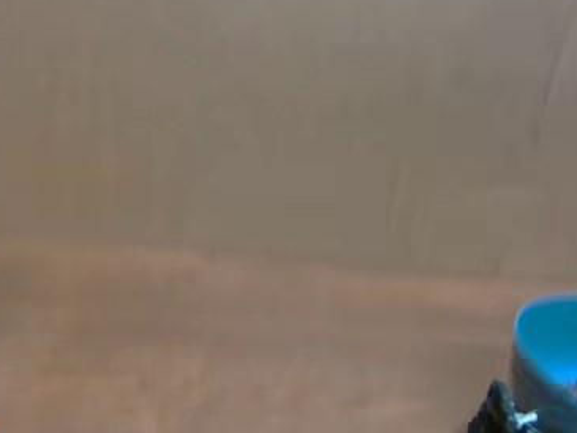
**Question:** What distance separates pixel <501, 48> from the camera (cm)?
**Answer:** Around 58.8 cm.

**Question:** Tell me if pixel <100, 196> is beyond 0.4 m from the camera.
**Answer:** yes

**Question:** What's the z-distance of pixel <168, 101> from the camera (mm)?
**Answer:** About 580 mm.

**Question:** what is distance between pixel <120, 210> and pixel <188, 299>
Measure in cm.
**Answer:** They're about 16.4 cm apart.

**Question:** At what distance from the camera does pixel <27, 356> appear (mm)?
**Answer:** About 406 mm from the camera.

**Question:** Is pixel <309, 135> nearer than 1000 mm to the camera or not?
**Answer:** yes

